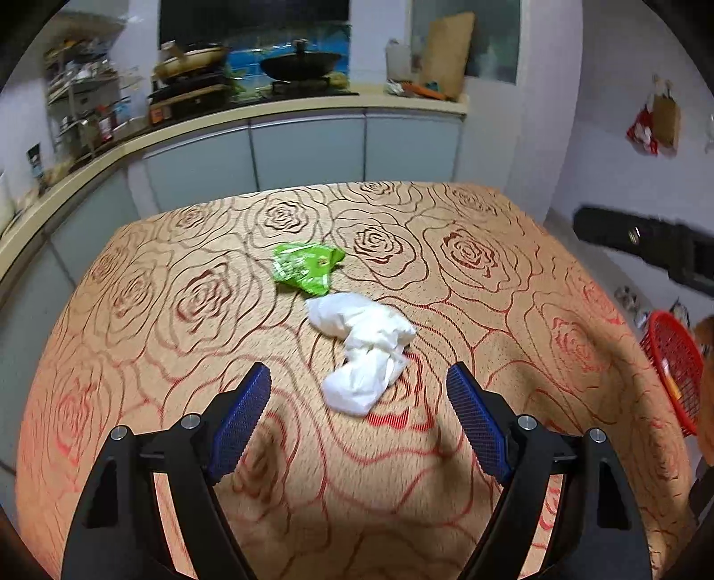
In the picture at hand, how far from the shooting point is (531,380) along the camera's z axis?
15.9 cm

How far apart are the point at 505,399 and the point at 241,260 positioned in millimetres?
250

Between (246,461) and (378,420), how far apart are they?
0.262 feet

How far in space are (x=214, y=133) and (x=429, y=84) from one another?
0.806 m

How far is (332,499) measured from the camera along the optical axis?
11.2cm

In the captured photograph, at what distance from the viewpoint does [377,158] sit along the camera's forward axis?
848 mm

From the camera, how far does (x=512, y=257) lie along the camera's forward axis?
0.855ft

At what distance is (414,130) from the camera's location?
31.59 inches

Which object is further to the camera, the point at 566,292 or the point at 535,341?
the point at 566,292

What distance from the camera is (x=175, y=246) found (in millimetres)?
271

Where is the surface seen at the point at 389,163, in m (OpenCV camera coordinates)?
(0.112, -0.463, 0.871)

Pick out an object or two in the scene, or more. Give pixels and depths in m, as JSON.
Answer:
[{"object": "rose-patterned table", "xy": [134, 312], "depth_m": 0.195}, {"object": "crumpled white tissue", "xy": [364, 353], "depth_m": 0.151}, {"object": "green wrapper", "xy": [308, 267], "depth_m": 0.210}]

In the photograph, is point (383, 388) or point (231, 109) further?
point (231, 109)

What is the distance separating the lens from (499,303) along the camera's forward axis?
0.696 feet

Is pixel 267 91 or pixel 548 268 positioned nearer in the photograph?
pixel 548 268

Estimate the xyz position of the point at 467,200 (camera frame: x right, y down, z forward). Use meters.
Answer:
(0.159, -0.139, 0.358)

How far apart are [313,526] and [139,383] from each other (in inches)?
6.13

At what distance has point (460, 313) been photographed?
0.204 metres
